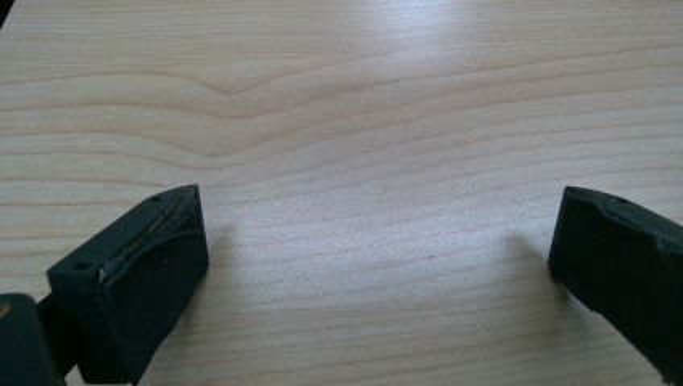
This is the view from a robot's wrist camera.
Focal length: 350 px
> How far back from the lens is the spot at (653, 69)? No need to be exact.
0.12 m
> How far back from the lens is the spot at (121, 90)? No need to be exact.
0.12 m
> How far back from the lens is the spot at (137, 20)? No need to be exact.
0.14 m
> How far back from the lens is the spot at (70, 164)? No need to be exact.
0.11 m
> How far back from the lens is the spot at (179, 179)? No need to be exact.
0.11 m
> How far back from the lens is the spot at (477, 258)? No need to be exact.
0.10 m
